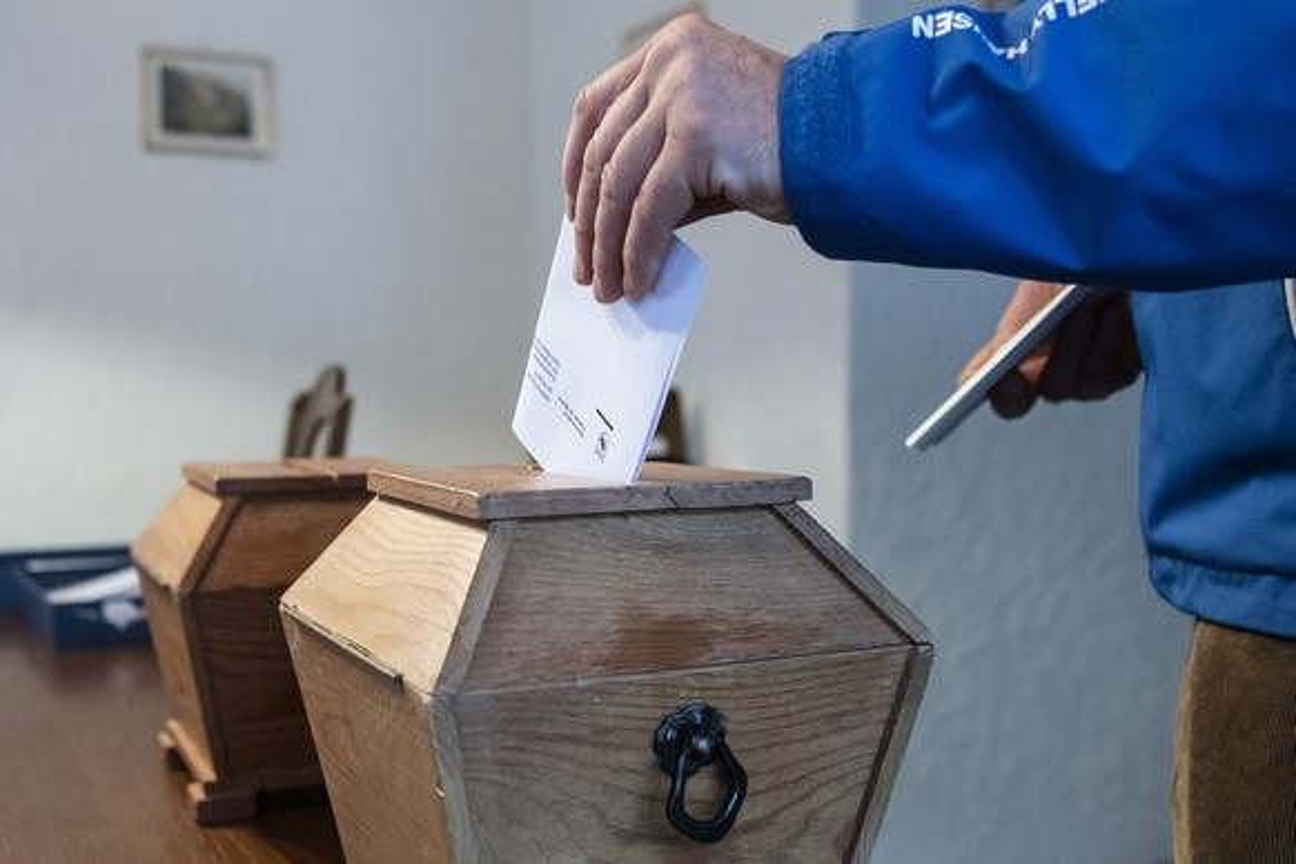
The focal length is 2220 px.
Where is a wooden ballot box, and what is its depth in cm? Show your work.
Position in the image: (239, 620)
Edges: (217, 820), (257, 464)
Span in pixels = sqrt((257 - 217)^2 + (820 - 464)^2) = 358 px
Physical span: about 24.5 cm
Distance = focal length * physical span / span in pixels = 2220 * 24.5 / 358 = 151.9 cm
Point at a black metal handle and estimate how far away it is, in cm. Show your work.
Position in the image: (693, 753)
Edges: (686, 707), (711, 842)
Span in pixels = sqrt((711 - 686)^2 + (842 - 707)^2) = 137 px
Physical span: about 6.9 cm
Distance = focal length * physical span / span in pixels = 2220 * 6.9 / 137 = 111.8 cm
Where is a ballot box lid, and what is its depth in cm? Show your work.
Position in the image: (580, 491)
Edges: (370, 491), (807, 491)
Span in pixels = 807 - 370 = 437 px
Physical span: about 22.2 cm
Distance = focal length * physical span / span in pixels = 2220 * 22.2 / 437 = 112.8 cm
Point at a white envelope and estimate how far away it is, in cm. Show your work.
Position in the image: (604, 368)
Edges: (557, 473), (673, 239)
Span in pixels = sqrt((673 - 557)^2 + (473 - 239)^2) = 261 px
Physical span: about 14.0 cm
Distance = focal length * physical span / span in pixels = 2220 * 14.0 / 261 = 119.1 cm
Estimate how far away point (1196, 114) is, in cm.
106.5
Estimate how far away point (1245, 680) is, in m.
1.589
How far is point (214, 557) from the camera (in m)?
1.513
